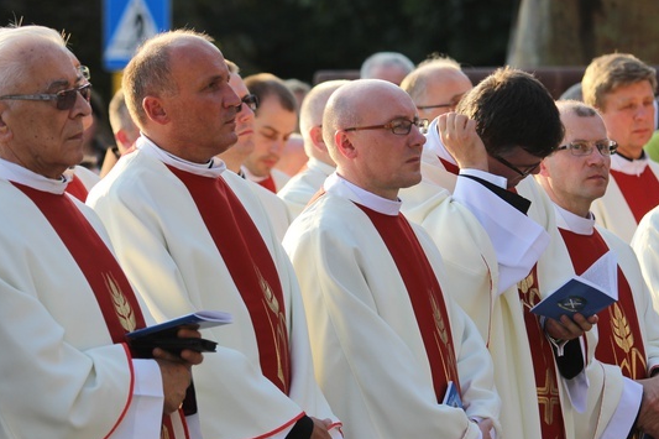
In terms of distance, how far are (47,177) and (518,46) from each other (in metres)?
17.5

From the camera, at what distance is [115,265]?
374 inches

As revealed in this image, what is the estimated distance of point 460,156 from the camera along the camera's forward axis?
11997 millimetres

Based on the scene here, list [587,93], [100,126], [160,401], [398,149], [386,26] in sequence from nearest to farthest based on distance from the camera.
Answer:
1. [160,401]
2. [398,149]
3. [587,93]
4. [100,126]
5. [386,26]

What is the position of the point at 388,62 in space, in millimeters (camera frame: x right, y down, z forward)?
(346, -915, 18703)

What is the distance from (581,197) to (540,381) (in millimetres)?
1105

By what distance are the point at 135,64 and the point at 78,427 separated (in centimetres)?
207

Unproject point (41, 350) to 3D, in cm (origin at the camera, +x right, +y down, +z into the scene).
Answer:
(-77, 35, 862)

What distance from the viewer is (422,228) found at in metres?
11.9

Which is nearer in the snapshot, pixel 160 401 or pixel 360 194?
pixel 160 401

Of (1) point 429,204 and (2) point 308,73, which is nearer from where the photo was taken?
(1) point 429,204

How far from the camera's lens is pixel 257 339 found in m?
10.2

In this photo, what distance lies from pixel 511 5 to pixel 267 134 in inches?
1138

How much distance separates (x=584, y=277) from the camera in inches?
454

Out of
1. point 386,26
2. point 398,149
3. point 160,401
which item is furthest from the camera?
point 386,26

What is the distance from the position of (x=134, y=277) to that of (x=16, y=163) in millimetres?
866

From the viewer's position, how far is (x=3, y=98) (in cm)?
919

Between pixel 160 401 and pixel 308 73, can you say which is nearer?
pixel 160 401

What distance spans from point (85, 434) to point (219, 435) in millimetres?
1089

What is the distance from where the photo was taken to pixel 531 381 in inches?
472

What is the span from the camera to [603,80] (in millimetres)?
15897

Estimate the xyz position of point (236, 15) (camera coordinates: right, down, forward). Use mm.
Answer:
(-1557, -3426, 53901)

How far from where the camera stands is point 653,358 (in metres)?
13.0
